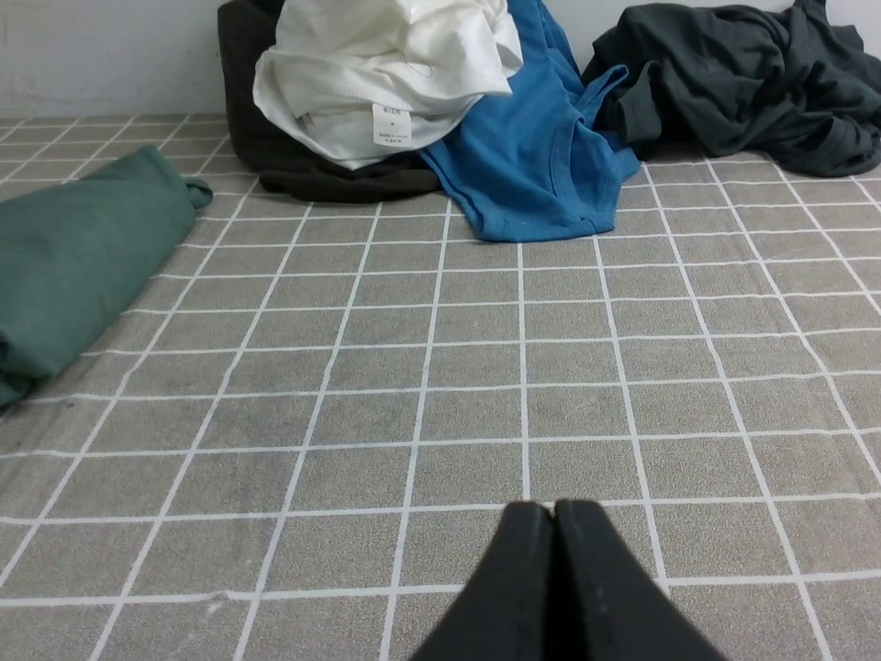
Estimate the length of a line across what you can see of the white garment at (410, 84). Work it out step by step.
Actual size ~ 18.8 cm
Edge pixels: (254, 84), (507, 84)
Size in the image = 507 - 254 = 253 px
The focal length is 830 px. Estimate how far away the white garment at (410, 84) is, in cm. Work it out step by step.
Distance = focal length * actual size / size in the image = 830 * 18.8 / 253 = 61.7 cm
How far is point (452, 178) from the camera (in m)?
0.616
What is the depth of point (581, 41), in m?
0.757
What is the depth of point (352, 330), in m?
0.465
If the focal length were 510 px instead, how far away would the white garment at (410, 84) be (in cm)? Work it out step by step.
Distance = focal length * actual size / size in the image = 510 * 18.8 / 253 = 37.9 cm
